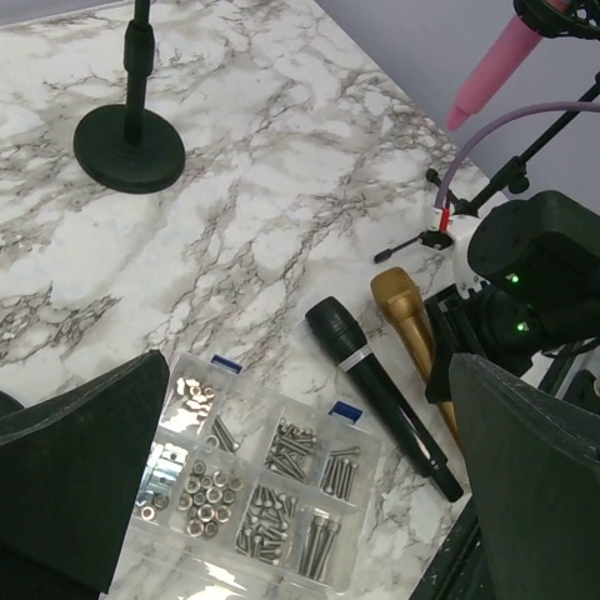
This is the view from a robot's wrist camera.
In the approach direction, what's the distance between the fingertips and the gold microphone at column 396, row 294?
a) 247 mm
b) 362 mm
Answer: a) 247 mm
Please estimate the fingertips' distance from the black microphone at column 338, row 331.
a) 329 mm
b) 572 mm
Answer: a) 329 mm
quick check: the pink microphone at column 516, row 43 left or right of the tool tip
a) right
b) left
Answer: a) right
